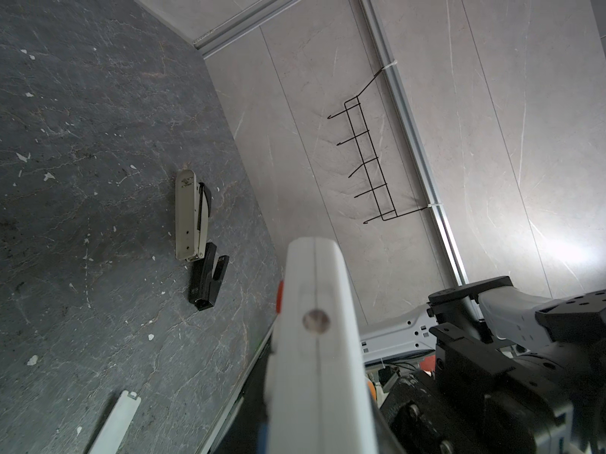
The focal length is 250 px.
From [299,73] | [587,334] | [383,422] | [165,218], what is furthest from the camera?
[299,73]

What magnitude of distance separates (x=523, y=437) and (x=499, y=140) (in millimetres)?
755

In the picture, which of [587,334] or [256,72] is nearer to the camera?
[587,334]

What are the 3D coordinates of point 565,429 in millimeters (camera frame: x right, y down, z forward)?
(102, 74, 100)

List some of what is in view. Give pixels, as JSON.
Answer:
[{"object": "remote", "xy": [316, 354]}]

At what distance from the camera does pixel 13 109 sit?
0.263 m

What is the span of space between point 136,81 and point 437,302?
630 millimetres

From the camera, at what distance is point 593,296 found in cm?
20.2

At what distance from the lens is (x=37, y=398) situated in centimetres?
22.4

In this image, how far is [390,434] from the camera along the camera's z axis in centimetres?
6.6

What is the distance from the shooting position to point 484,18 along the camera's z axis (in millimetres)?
604

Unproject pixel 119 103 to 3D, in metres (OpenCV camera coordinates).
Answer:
(-0.282, -0.179, 0.391)

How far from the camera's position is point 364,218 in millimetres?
761

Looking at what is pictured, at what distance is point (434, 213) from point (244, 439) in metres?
0.739

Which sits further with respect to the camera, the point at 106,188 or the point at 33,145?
the point at 106,188

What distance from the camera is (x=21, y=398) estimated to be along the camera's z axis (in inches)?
8.47

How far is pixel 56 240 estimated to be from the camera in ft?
0.871

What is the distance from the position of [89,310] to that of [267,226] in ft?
1.883
